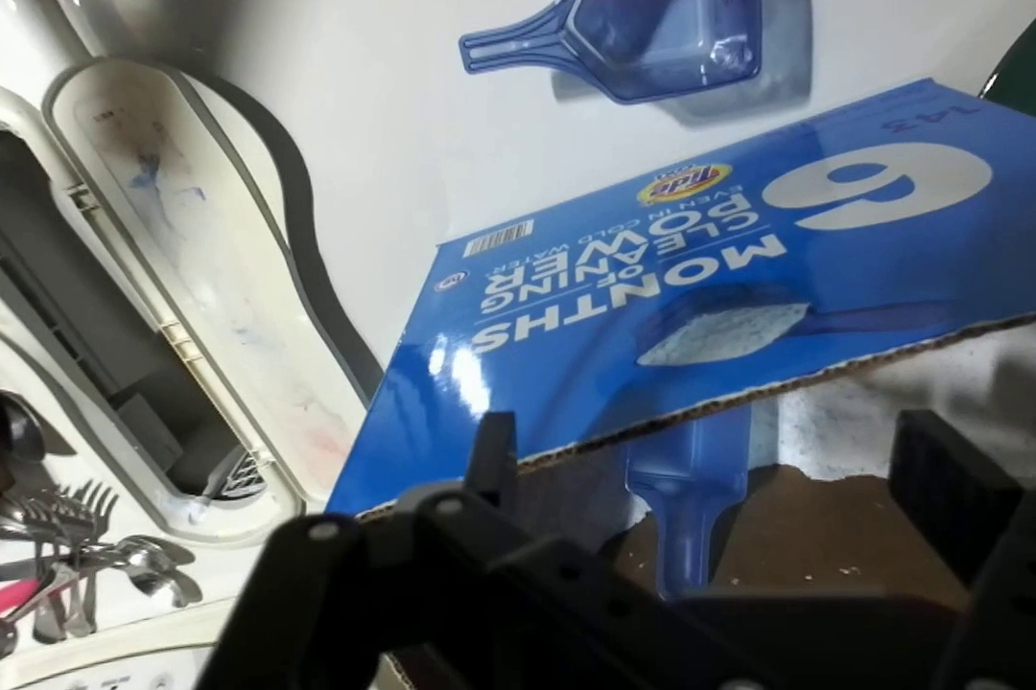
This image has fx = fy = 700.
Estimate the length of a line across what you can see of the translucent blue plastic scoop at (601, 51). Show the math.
True size: about 13.2 cm
Edges: (461, 51), (760, 51)
Size in pixels = 760 - 461 = 299 px
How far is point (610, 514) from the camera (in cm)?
37.7
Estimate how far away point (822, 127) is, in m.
0.360
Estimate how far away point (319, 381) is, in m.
0.442
